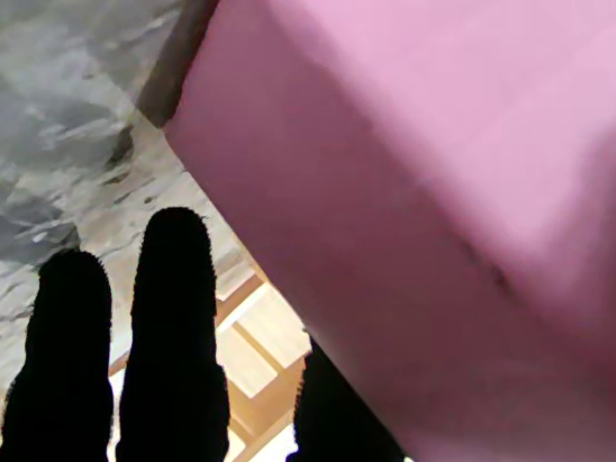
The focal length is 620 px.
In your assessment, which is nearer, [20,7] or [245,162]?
[20,7]

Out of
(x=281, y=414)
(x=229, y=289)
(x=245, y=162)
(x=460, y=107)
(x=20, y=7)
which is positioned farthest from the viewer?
(x=229, y=289)

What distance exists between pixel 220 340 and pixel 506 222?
44.0 cm

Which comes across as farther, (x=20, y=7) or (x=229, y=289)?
(x=229, y=289)

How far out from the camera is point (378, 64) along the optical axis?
8.2 centimetres

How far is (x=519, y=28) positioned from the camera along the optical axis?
0.093 metres

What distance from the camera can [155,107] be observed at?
111 mm

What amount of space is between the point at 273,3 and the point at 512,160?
3.6 centimetres

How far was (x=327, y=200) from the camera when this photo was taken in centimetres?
9.6

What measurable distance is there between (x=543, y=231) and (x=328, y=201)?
1.11 inches

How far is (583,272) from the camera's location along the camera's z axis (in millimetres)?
81

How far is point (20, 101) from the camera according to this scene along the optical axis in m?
0.077

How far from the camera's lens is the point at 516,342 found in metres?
0.085

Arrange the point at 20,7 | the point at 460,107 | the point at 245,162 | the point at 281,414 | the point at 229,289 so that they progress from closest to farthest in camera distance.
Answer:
1. the point at 20,7
2. the point at 460,107
3. the point at 245,162
4. the point at 281,414
5. the point at 229,289

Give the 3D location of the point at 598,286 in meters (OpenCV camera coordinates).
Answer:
(0.033, 0.006, 0.081)

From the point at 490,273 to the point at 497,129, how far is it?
1.8 centimetres

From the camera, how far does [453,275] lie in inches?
3.38

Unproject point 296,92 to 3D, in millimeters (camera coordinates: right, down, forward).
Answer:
(-2, -20, 88)

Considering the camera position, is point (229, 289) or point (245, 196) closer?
point (245, 196)

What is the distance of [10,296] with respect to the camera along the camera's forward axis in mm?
143

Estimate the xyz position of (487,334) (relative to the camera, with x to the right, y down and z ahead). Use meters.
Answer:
(0.022, 0.013, 0.088)
